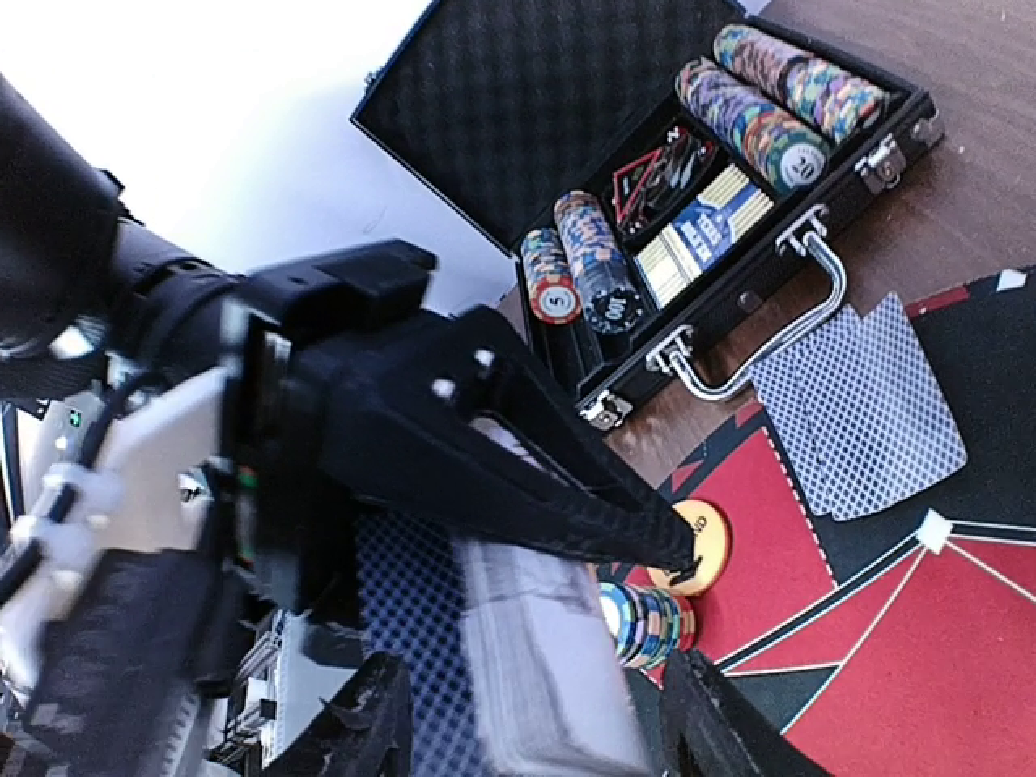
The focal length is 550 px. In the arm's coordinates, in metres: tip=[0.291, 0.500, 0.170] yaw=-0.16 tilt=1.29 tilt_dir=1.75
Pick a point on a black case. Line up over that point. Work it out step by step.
Black case: at (512, 104)
Going straight down, the gripper lands at: (835, 691)
Gap right in the image ≈ -0.049 m
Gap up in the image ≈ 0.442 m
Image right, in the arm's axes = (cos(yaw), sin(yaw)) = (cos(-0.16), sin(-0.16)) = (0.987, -0.159)
Image up, in the arm's axes = (-sin(yaw), cos(yaw)) = (0.159, 0.987)
Move = gap right × image right + gap up × image up = -0.049 × (0.987, -0.159) + 0.442 × (0.159, 0.987) = (0.022, 0.444) m
New position = tip + move = (0.291, 0.500) + (0.022, 0.444) = (0.313, 0.944) m
Distance to move = √(0.022² + 0.444²) = 0.445 m
Lined up before moving (within 0.02 m)? 0.445 ≥ 0.02, so no
